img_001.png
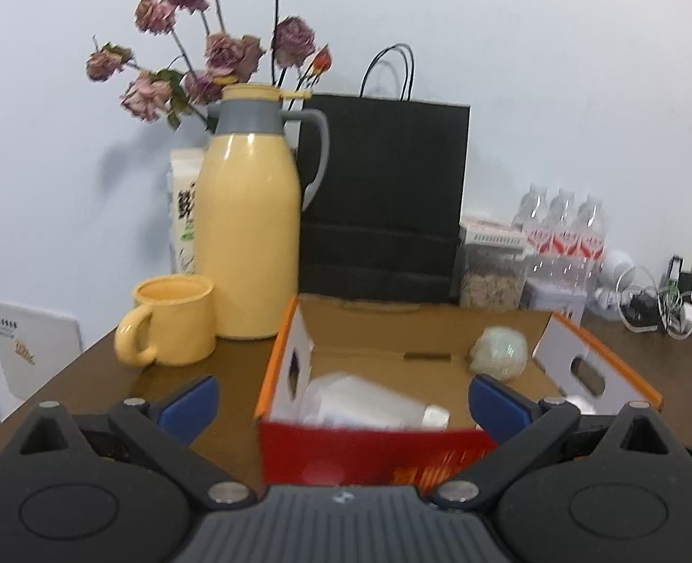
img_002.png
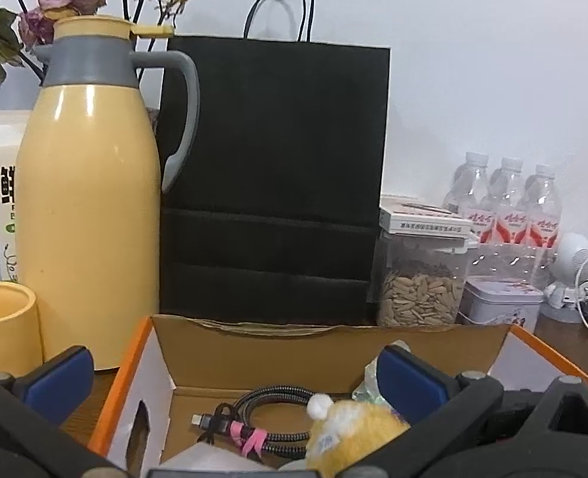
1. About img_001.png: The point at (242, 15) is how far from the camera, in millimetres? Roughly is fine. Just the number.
588
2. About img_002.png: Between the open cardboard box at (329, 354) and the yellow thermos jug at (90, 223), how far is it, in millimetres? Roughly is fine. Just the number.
222
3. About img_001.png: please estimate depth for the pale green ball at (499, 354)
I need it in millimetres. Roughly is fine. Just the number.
391
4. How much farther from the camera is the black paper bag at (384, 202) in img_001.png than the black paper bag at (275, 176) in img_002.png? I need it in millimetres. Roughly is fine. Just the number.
88
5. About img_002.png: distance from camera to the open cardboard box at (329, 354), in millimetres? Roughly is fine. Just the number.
355
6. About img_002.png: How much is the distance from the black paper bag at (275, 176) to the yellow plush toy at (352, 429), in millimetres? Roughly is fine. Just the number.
337
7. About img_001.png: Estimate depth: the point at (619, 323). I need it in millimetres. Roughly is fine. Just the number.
615
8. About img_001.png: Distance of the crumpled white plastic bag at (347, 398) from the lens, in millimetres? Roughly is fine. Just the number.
292
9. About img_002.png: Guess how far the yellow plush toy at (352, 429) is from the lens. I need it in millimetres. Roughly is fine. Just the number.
192
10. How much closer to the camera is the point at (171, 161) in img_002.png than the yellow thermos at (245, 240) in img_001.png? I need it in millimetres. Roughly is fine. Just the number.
72
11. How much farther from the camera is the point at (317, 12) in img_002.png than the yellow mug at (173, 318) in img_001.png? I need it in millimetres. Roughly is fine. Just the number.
165
